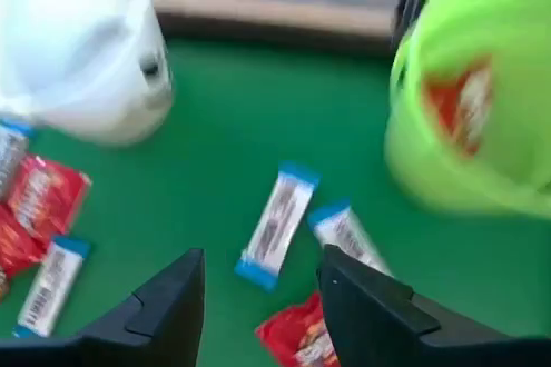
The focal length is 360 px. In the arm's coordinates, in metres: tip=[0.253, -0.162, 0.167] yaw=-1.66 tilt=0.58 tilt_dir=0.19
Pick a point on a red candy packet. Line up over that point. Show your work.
Red candy packet: pixel (293, 334)
Where the gripper would land: (285, 269)
Gap right in the image ≈ 0.004 m
Gap up in the image ≈ -0.048 m
Image right, in the arm's axes = (cos(yaw), sin(yaw)) = (cos(-1.66), sin(-1.66)) = (-0.089, -0.996)
Image up, in the arm's axes = (-sin(yaw), cos(yaw)) = (0.996, -0.089)
Move = gap right × image right + gap up × image up = 0.004 × (-0.089, -0.996) + (-0.048) × (0.996, -0.089) = (-0.048, 0.000) m
Goal = tip + move = (0.253, -0.162) + (-0.048, 0.000) = (0.205, -0.162) m
Length of the move = √((-0.048)² + 0.000²) = 0.048 m
Lined up to begin with (within 0.02 m)? 0.048 ≥ 0.02, so no
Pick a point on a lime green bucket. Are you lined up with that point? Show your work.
Lime green bucket: pixel (520, 178)
Where the gripper would land: (285, 269)
Gap right in the image ≈ 0.174 m
Gap up in the image ≈ 0.066 m
Image right, in the arm's axes = (cos(yaw), sin(yaw)) = (cos(-1.66), sin(-1.66)) = (-0.089, -0.996)
Image up, in the arm's axes = (-sin(yaw), cos(yaw)) = (0.996, -0.089)
Move = gap right × image right + gap up × image up = 0.174 × (-0.089, -0.996) + 0.066 × (0.996, -0.089) = (0.050, -0.179) m
Goal = tip + move = (0.253, -0.162) + (0.050, -0.179) = (0.303, -0.341) m
Length of the move = √(0.050² + (-0.179)²) = 0.186 m
Lined up (within 0.02 m)? 0.186 ≥ 0.02, so no
